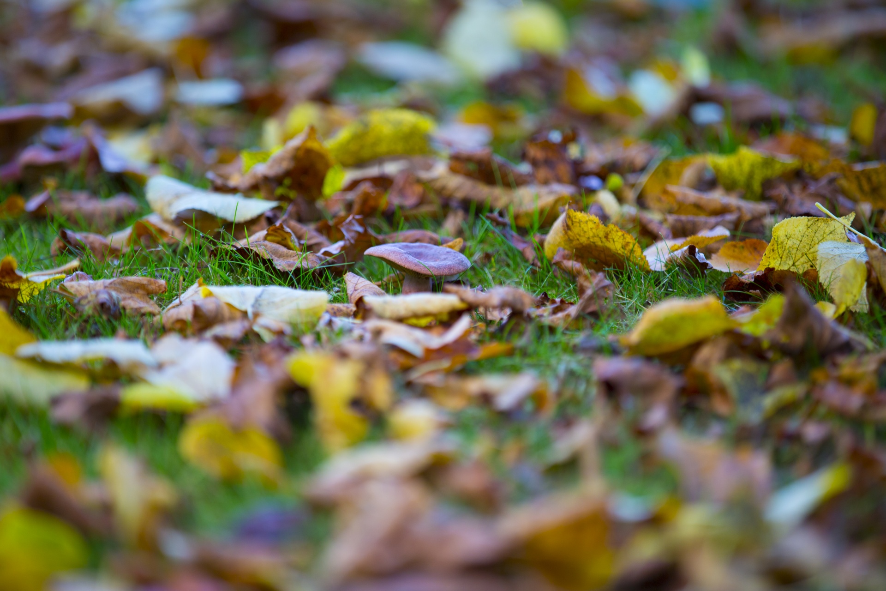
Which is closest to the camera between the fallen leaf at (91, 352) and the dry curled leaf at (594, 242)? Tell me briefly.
Should be the fallen leaf.

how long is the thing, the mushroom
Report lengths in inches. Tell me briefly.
2.1 inches, roughly.

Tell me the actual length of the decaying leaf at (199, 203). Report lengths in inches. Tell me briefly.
Around 3.0 inches long.

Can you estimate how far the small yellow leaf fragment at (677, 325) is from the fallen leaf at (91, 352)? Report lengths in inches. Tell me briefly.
Somewhere around 10.5 inches.

